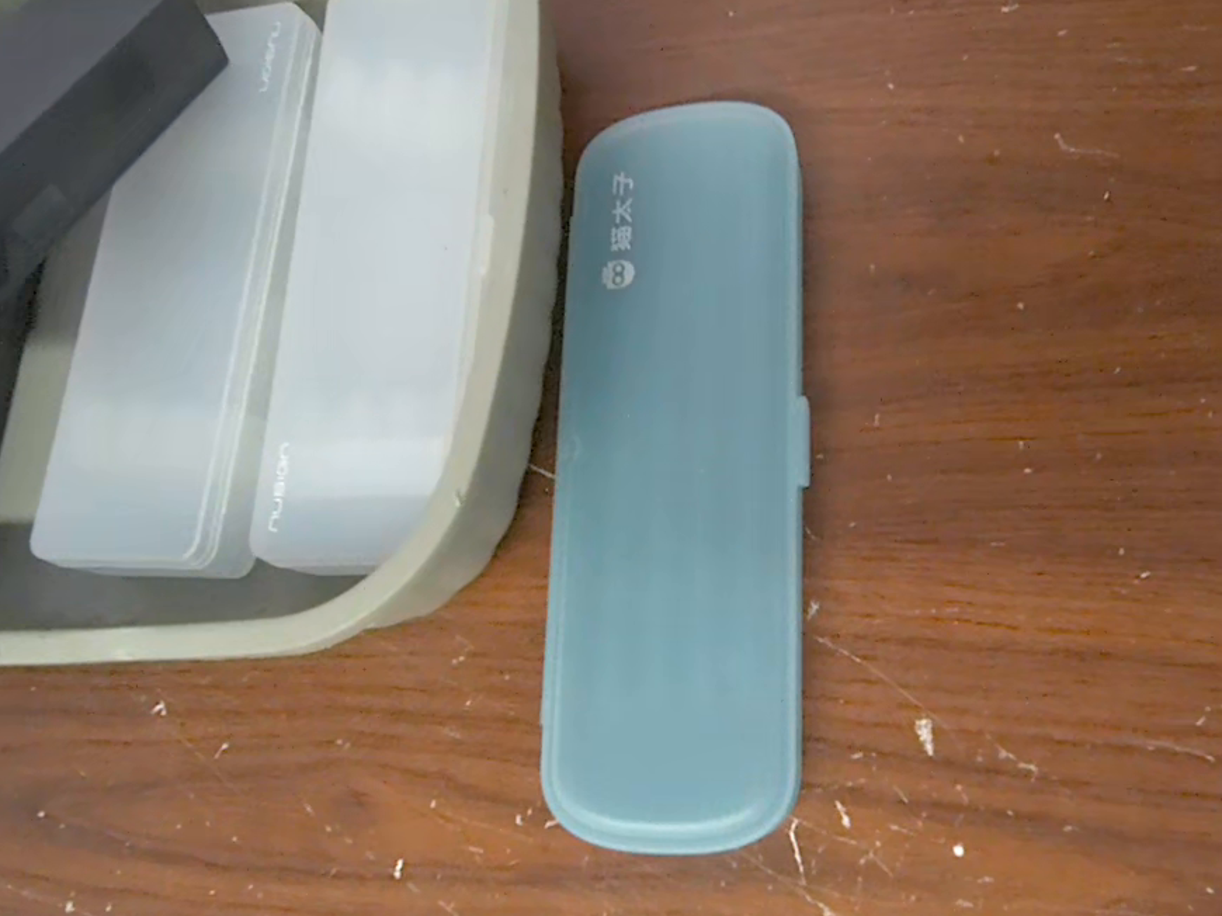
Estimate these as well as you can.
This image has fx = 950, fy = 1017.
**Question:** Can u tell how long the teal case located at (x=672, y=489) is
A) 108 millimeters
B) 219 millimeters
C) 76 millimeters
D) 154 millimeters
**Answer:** B)

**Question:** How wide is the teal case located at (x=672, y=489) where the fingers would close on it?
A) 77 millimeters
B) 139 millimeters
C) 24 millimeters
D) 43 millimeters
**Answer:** A)

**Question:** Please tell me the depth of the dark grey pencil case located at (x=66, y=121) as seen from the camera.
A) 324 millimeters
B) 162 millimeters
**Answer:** A)

